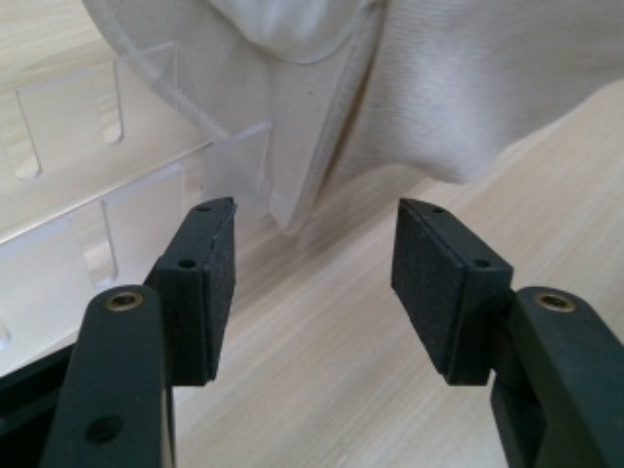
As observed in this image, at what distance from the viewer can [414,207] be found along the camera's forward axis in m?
0.11

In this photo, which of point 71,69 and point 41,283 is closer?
point 41,283

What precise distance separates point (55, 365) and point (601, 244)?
278 millimetres

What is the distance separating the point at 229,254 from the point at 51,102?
11.4cm

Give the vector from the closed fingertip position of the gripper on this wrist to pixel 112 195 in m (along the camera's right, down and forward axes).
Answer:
(-0.066, -0.014, 0.017)

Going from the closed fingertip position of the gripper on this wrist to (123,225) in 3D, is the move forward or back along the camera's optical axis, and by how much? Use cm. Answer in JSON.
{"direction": "forward", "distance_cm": 2.6}

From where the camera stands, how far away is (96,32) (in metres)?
0.29

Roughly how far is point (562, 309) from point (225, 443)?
0.13 meters

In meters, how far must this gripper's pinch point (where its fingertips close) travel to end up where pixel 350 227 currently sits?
0.12

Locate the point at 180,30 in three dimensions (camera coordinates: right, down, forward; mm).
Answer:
(-56, -87, 177)

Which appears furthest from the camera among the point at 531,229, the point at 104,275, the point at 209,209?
the point at 531,229

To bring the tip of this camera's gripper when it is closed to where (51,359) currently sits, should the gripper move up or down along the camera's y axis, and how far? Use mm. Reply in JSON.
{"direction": "down", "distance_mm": 19}

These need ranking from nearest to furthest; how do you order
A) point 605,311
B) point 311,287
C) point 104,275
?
point 104,275 < point 311,287 < point 605,311

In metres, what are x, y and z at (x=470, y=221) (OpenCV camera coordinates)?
(0.089, -0.007, 0.243)

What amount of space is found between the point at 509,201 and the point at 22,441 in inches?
10.27

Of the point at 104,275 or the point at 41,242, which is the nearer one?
the point at 41,242

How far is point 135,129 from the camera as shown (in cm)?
20.0

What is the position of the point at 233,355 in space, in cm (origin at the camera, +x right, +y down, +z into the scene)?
(-3.3, 5.1, 17.5)

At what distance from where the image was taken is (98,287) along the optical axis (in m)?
0.15

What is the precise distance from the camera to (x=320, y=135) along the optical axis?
14.1cm

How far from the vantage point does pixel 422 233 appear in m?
0.10

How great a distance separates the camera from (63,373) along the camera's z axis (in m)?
0.07

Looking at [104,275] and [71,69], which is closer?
[104,275]

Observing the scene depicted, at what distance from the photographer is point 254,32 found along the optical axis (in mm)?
134

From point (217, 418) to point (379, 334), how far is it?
0.08 metres

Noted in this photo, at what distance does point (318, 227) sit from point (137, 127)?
10.2cm

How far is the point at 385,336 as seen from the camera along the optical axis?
193mm
